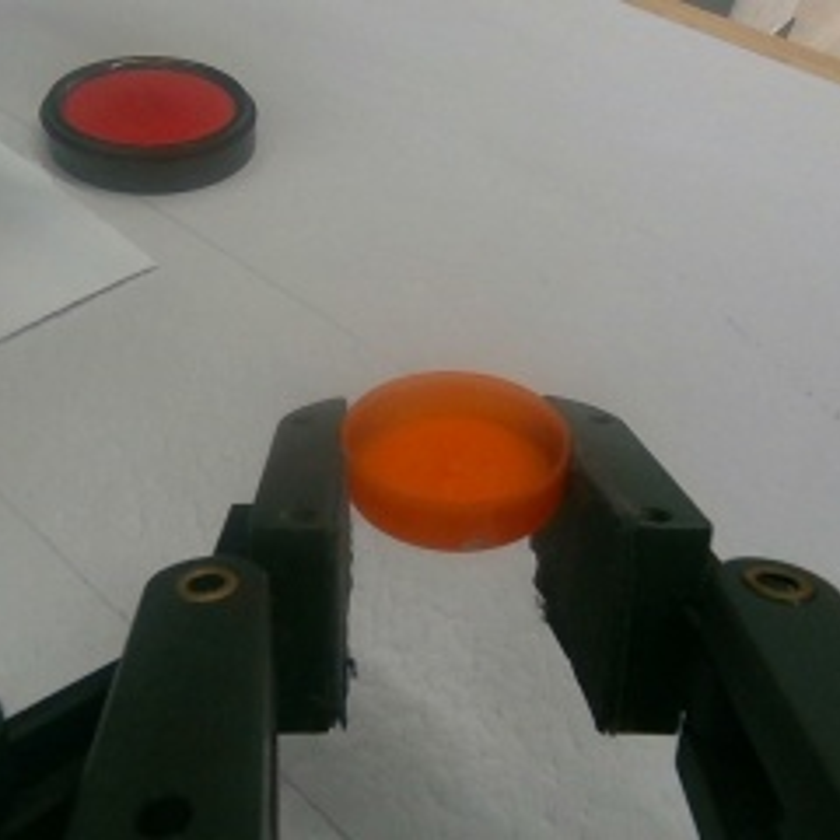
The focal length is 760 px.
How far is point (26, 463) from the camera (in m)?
0.17
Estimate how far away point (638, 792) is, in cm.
13.3
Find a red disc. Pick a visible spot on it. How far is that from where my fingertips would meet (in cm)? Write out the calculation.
Where the fingertips would meet: pixel (437, 463), depth ≈ 11.2 cm
Red disc: pixel (138, 106), depth ≈ 24.9 cm
Ahead = object depth − fingertip depth = 24.9 − 11.2 = 13.7 cm
Right of the fingertips ≈ -8.7 cm
Down from the fingertips ≈ -10.9 cm
Total distance = √(ahead² + right² + down²) = √(13.7² + (-8.7)² + (-10.9)²) = 19.5 cm
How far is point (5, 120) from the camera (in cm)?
25.7
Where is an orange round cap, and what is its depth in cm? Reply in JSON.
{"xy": [456, 502], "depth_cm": 7.4}
